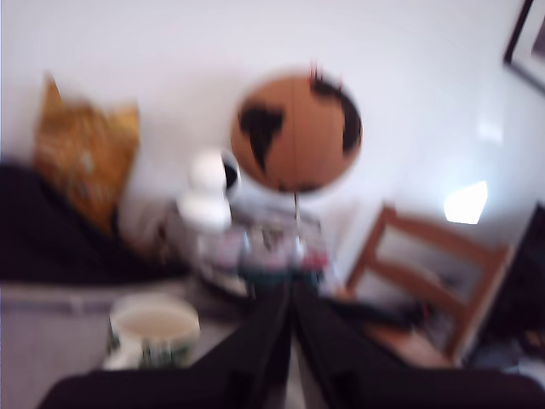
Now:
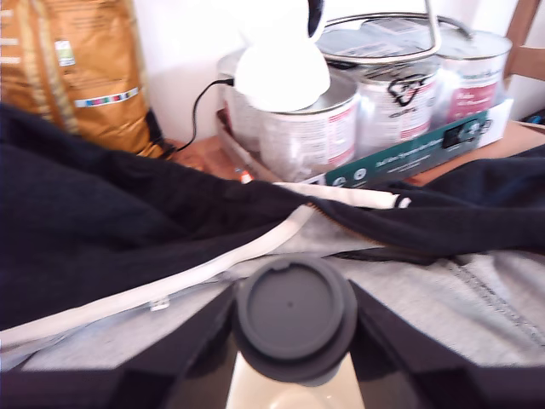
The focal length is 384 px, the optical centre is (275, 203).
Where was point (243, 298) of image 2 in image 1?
moved
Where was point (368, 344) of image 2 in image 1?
on the gripper
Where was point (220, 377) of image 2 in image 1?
on the gripper
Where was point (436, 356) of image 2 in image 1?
on the gripper
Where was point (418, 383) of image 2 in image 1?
on the gripper
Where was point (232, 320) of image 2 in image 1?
on the gripper
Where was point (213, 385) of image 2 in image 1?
on the gripper
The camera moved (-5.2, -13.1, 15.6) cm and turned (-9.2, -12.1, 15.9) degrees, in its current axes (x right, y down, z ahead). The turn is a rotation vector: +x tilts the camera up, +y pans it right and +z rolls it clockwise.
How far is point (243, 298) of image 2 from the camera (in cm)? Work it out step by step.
Same point in image 1: it moved, so can't triangulate
Depth by eye ≈ 10.4 cm
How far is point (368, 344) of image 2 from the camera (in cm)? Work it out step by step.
Same point in image 1: it moves with the camera, so can't triangulate
Depth by eye ≈ 10.0 cm
